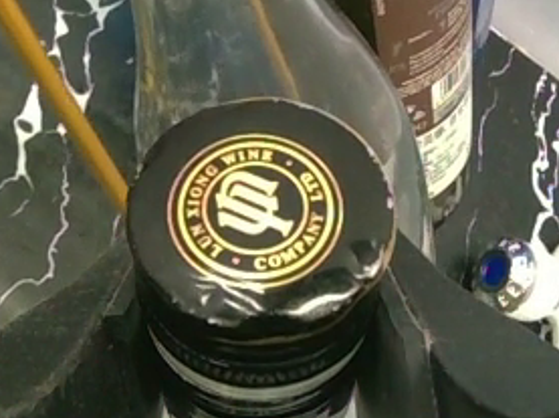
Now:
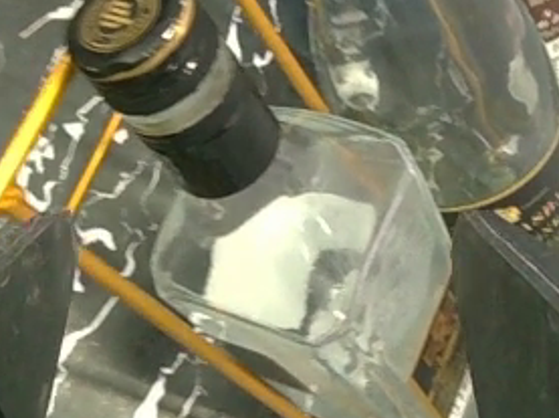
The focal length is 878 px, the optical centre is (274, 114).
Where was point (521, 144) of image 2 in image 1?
hidden
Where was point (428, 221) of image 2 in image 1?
hidden
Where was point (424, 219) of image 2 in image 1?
hidden
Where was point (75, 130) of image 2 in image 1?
out of view
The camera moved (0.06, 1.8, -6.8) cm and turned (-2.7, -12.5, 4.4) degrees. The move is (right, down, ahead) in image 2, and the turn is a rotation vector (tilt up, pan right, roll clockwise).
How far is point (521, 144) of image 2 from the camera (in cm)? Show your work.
In image 1: hidden, so can't triangulate
Estimated depth ≈ 30.7 cm
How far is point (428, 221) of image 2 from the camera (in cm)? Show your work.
In image 1: hidden, so can't triangulate
Estimated depth ≈ 25.2 cm
